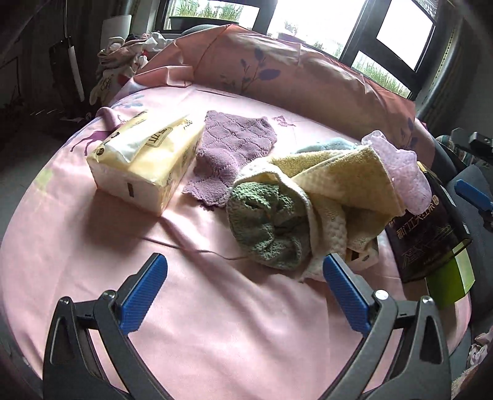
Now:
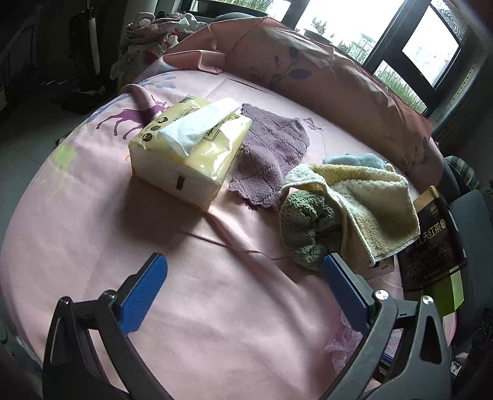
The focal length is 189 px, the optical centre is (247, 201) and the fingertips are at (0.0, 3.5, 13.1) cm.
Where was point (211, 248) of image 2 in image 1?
[164, 250]
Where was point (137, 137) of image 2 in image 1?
[92, 152]
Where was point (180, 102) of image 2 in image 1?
[135, 117]
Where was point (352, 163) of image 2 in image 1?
[317, 150]
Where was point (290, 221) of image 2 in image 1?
[239, 216]
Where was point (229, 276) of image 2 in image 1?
[180, 278]
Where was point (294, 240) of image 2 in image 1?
[247, 236]
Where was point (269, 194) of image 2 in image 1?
[224, 193]
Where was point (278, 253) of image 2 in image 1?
[235, 252]
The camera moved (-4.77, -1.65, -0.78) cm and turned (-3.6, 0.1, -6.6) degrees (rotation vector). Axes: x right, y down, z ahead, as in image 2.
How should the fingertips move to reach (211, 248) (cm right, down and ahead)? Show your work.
In image 1: (164, 250)
Lens distortion: too large to triangulate
Depth by eye ≈ 16.5 cm
Right of the camera = (x - centre x) · depth / focal length = (211 - 247) · 16.5 / 189 = -3.1 cm
Down from the camera = (y - centre y) · depth / focal length = (248 - 201) · 16.5 / 189 = 4.1 cm
From the fingertips = (right, down, depth) - fingertips = (-3.1, 4.1, 16.5) - (0.0, 3.5, 13.1) = (-3.1, 0.6, 3.4) cm
Would the fingertips close on that exact spot? no
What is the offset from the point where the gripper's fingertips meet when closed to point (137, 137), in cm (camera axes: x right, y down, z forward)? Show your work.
In image 1: (92, 152)
Lens distortion: too large to triangulate
Depth by eye ≈ 13.7 cm
Right of the camera ≈ -9.5 cm
Down from the camera ≈ -5.5 cm
From the fingertips = (right, down, depth) - fingertips = (-9.5, -5.5, 13.7) - (0.0, 3.5, 13.1) = (-9.5, -9.0, 0.6) cm
Would the fingertips close on that exact spot? no
